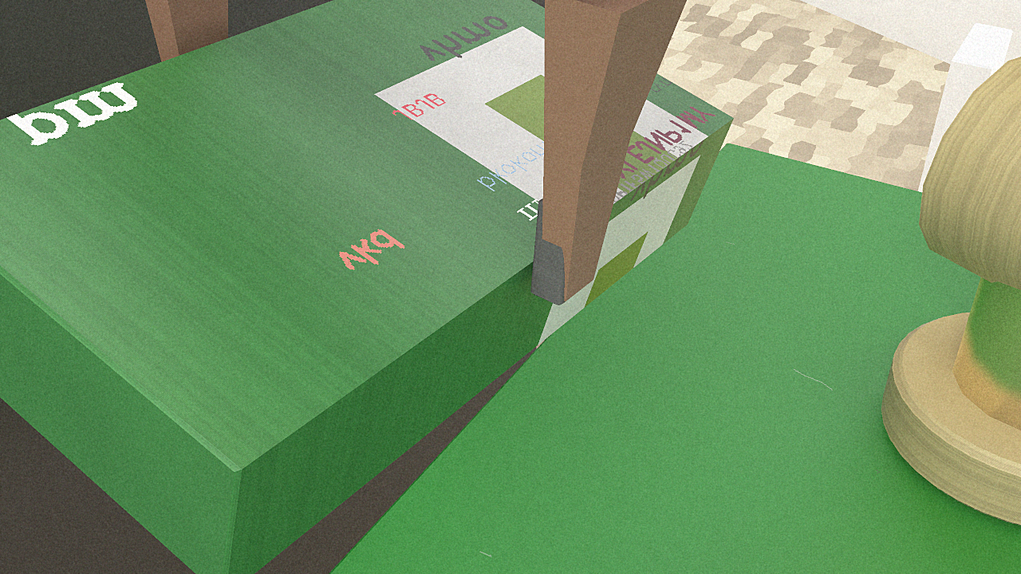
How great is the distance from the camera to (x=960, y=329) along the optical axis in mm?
603

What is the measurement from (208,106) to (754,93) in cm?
311.9

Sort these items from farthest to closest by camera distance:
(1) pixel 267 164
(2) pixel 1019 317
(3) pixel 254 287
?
(2) pixel 1019 317 → (1) pixel 267 164 → (3) pixel 254 287

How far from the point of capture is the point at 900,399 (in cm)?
56.2

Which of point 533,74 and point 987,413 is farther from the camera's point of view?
point 987,413

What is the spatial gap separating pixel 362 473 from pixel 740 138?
2.87m

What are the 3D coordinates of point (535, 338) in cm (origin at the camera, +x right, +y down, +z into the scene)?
(0.6, 1.2, 26.4)

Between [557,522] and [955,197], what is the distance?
0.759 feet

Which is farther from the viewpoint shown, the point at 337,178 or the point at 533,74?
the point at 533,74

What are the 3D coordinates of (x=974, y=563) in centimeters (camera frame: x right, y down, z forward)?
(20.8, 12.4, 51.2)

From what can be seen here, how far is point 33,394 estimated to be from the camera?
21.0cm

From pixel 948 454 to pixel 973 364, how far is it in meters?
0.05

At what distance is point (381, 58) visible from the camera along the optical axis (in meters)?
0.28

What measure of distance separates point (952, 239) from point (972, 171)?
36mm

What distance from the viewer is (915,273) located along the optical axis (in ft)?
2.34

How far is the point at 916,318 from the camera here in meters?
0.67

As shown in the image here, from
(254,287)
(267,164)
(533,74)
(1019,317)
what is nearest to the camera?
(254,287)

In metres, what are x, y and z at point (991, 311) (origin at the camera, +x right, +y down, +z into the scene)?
(0.223, 0.011, 0.528)

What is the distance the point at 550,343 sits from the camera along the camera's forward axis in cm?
64.1

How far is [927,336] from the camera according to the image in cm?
59.7

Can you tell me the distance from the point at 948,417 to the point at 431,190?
383mm

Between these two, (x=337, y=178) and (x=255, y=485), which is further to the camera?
(x=337, y=178)

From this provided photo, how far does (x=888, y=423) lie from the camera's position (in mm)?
577
